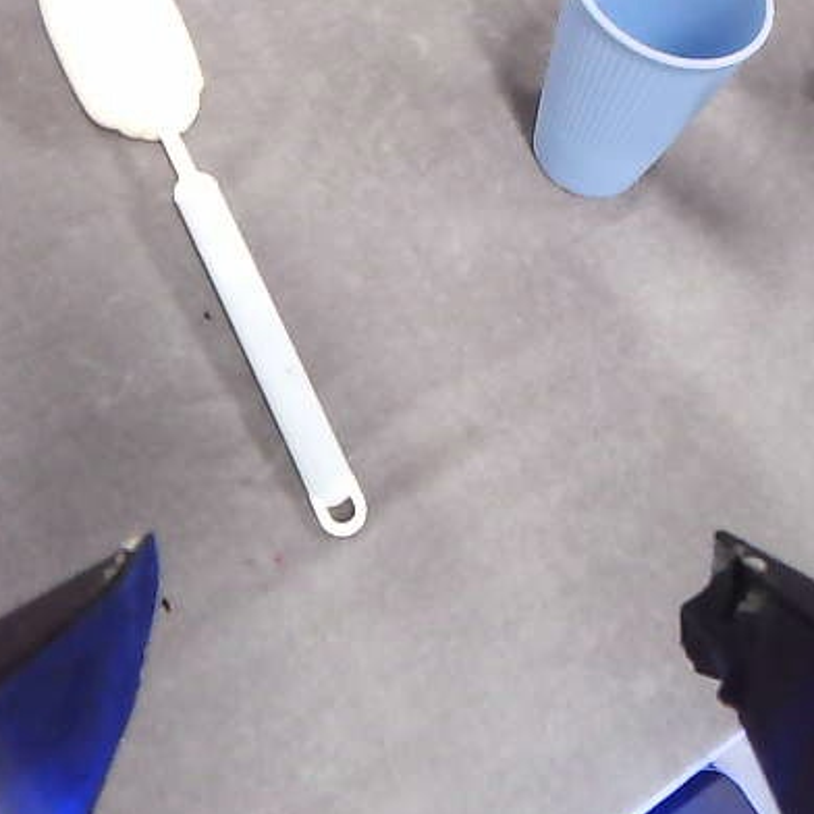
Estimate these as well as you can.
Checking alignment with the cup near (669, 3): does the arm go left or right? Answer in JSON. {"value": "right"}
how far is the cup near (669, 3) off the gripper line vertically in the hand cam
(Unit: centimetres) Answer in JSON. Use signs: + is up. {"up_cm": 8.0}
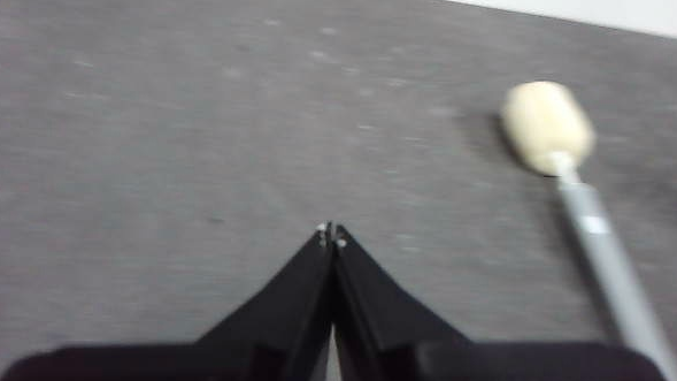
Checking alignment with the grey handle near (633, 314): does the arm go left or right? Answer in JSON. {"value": "right"}
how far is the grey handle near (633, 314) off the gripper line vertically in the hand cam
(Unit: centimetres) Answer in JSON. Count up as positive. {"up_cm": -11.7}
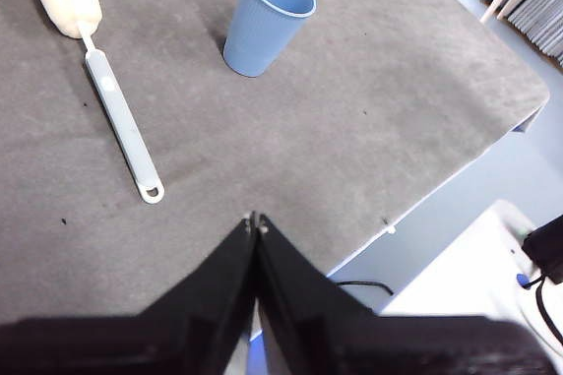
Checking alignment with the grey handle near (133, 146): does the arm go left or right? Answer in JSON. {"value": "left"}
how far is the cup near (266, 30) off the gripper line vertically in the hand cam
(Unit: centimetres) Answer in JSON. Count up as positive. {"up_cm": 1.6}
